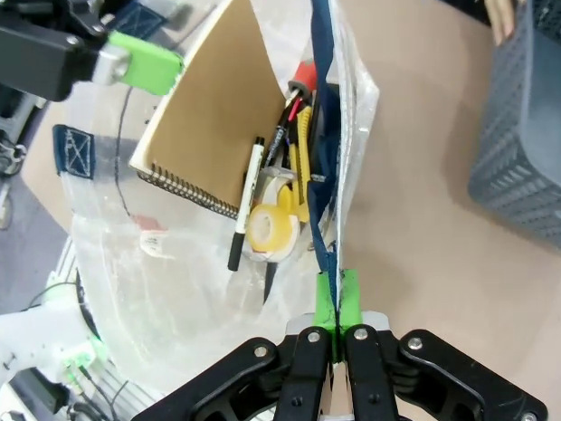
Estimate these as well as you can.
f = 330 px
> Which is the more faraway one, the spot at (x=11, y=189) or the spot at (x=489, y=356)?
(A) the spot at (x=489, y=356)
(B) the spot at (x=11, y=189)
(B) the spot at (x=11, y=189)
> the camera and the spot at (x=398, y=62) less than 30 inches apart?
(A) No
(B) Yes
(B) Yes
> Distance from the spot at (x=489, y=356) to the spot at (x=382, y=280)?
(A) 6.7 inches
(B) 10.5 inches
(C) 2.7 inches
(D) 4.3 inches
(A) 6.7 inches
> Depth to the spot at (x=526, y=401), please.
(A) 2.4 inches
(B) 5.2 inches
(A) 2.4 inches
